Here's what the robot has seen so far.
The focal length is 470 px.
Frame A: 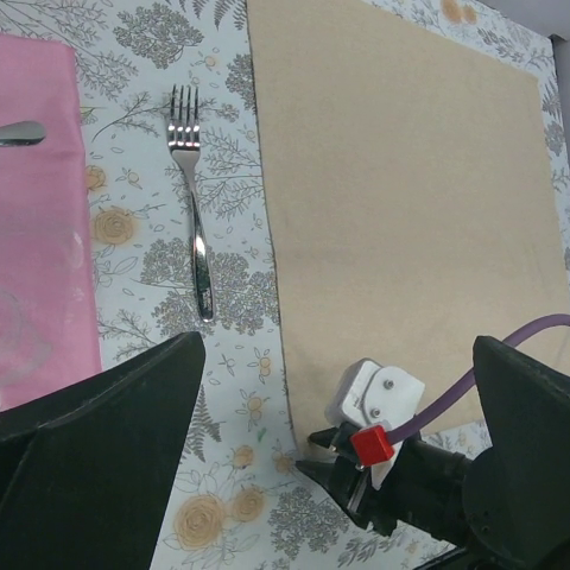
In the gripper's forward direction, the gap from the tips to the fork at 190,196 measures 22.6 centimeters.
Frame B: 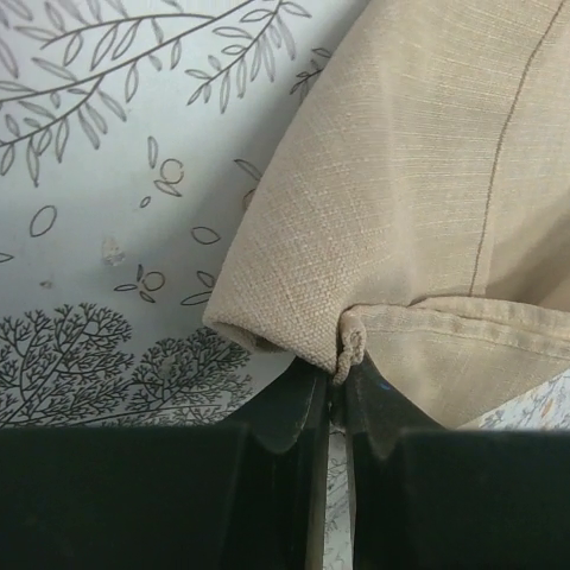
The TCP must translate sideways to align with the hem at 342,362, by 0.2 centimeters to the right.
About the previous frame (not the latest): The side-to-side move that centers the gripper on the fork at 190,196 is 12.6 centimeters to the left.
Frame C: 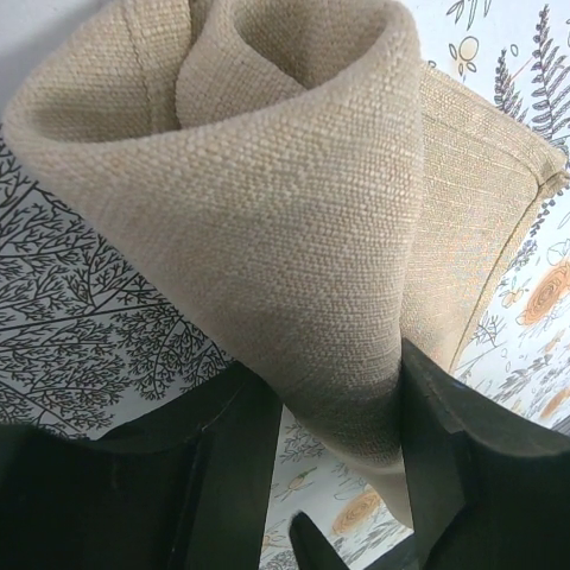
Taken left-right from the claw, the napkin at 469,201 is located 4.9 centimeters to the right.
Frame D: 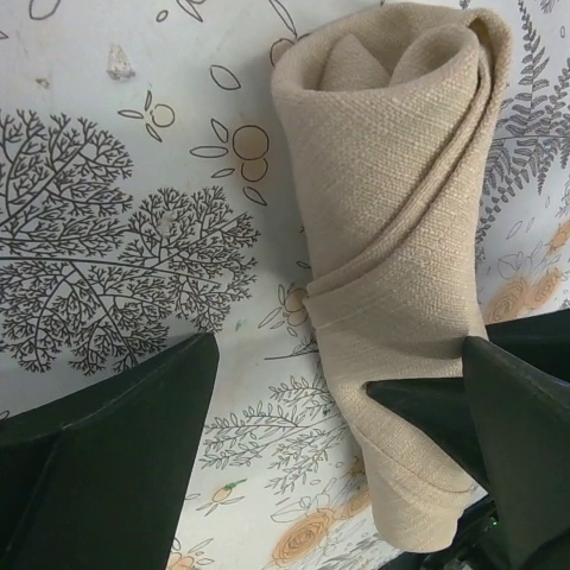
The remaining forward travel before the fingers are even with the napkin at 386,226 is 0.9 centimeters.
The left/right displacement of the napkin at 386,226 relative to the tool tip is 1.3 centimeters to the right.
